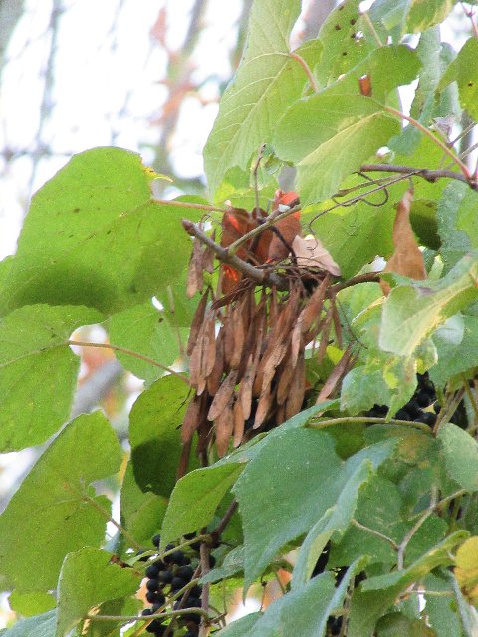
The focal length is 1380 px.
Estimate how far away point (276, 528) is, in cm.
72.2
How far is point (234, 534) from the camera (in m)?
0.880
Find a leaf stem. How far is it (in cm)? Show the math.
Position in the image: (365, 420)
Edge pixels: (311, 421), (427, 425)
Span in pixels = sqrt((427 - 311)**2 + (425 - 421)**2) = 116 px
Real span ~ 6.6 cm
Distance from the camera = focal length * real span / span in pixels = 1380 * 6.6 / 116 = 78.5 cm
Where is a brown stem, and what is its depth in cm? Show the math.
Position in the image: (129, 354)
Edge pixels: (68, 340), (187, 379)
Span in pixels = sqrt((187 - 68)**2 + (379 - 340)**2) = 125 px
Real span ~ 8.6 cm
Distance from the camera = focal length * real span / span in pixels = 1380 * 8.6 / 125 = 94.9 cm
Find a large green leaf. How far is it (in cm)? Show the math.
Position in the image: (285, 493)
Edge pixels: (245, 586), (317, 431)
Span in pixels = sqrt((317 - 245)**2 + (586 - 431)**2) = 171 px
Real span ~ 9.1 cm
Distance from the camera = focal length * real span / span in pixels = 1380 * 9.1 / 171 = 73.4 cm
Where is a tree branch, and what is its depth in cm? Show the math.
Position in the image: (236, 260)
Edge pixels: (182, 224), (287, 289)
Span in pixels = sqrt((287 - 182)**2 + (289 - 224)**2) = 123 px
Real span ~ 7.5 cm
Distance from the camera = focal length * real span / span in pixels = 1380 * 7.5 / 123 = 84.1 cm
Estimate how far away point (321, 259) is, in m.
0.873
